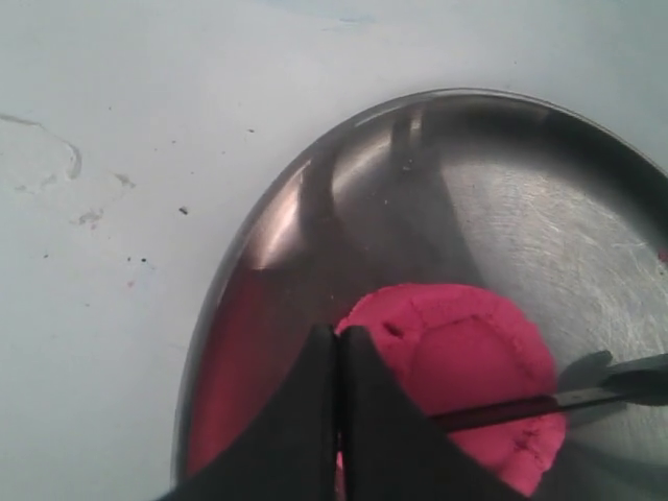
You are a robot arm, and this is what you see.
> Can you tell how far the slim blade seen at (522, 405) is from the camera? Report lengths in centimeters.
14.2
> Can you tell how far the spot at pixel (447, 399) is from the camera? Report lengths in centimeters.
13.8
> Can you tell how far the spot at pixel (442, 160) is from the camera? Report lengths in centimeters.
20.9
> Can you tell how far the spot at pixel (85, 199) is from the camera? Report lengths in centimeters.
15.7
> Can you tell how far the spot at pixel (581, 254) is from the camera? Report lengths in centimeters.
22.3
